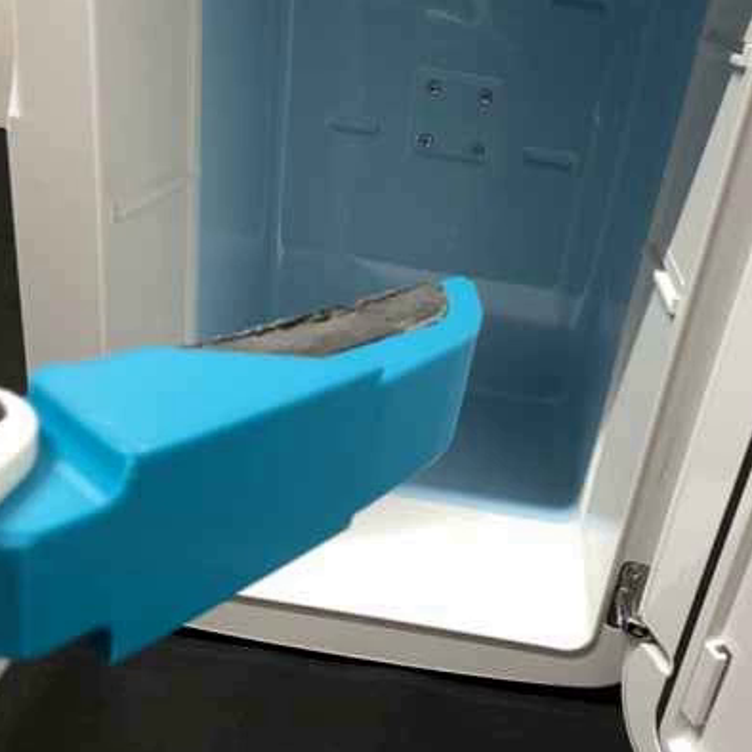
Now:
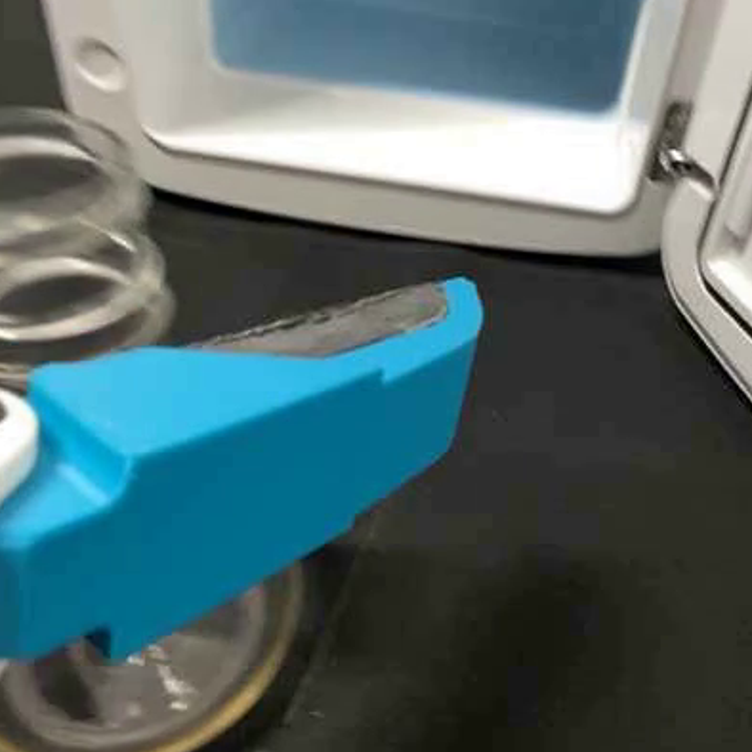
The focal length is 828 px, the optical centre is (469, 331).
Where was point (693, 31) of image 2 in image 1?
[644, 508]
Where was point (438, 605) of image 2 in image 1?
out of view
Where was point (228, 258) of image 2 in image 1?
[189, 701]
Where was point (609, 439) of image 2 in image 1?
out of view
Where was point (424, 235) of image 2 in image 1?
[388, 662]
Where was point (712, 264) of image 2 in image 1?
[672, 743]
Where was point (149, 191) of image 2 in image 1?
hidden
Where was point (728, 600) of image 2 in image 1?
out of view
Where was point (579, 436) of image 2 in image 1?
out of view
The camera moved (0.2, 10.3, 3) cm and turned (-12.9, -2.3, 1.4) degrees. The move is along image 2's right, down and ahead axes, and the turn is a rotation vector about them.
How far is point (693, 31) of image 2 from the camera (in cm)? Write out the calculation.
Same point in image 1: (644, 508)
Lens distortion: small
With the camera's turn undone = (644, 508) rotated by (12.9, 2.3, -1.4) degrees = (677, 315)
Shift in y = 315 - 31 = 284 px
Pixels from centre = 315 - 331 = -16 px
Depth = (focal length * move down - pixels from centre * move ahead) / shift = (828 * 10.3 - (-16) * 3) / 284 = (8528.4 - (-48)) / 284 = 8576.4 / 284 = 30.2 cm
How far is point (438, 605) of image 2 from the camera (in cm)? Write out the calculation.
Same point in image 1: out of view, so can't triangulate
Estimated depth ~ 22.8 cm
